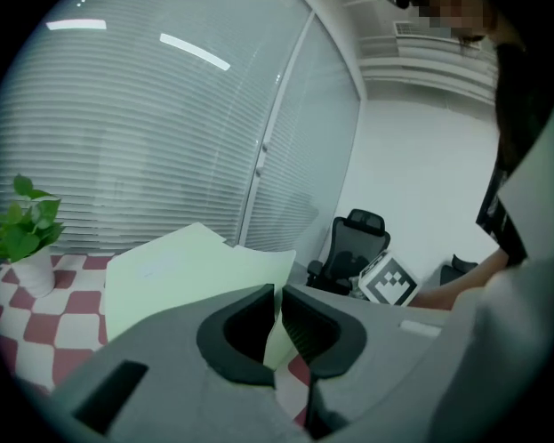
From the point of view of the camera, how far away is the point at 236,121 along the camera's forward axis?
42.0 cm

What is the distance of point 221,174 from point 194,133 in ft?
0.56

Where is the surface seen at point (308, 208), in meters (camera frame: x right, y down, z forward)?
(0.231, -0.096, 0.975)

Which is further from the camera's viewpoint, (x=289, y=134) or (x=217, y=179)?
(x=289, y=134)

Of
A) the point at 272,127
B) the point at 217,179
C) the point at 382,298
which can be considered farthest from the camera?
the point at 272,127

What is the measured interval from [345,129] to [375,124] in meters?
0.60

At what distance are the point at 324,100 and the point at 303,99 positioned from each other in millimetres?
251

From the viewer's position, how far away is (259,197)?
2.044 ft

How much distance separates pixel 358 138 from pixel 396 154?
17.81 inches

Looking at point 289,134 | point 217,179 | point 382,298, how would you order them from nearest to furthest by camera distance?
point 382,298 → point 217,179 → point 289,134

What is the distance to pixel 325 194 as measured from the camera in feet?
3.64

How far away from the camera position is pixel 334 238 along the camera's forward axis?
1134 millimetres

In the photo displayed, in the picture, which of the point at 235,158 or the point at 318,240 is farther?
the point at 318,240

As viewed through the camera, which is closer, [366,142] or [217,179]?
[217,179]

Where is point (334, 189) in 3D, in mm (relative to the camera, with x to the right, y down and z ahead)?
(557, -313, 1212)

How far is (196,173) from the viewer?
0.40 metres

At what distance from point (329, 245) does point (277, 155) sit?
1.19 meters

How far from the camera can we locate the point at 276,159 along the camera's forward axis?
0.61 meters

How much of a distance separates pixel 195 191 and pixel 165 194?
0.10 meters

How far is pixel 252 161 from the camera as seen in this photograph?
1.748 ft

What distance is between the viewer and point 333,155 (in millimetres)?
1004

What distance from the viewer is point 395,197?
42.72 inches

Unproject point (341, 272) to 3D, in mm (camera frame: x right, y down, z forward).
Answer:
(559, 450, 1069)
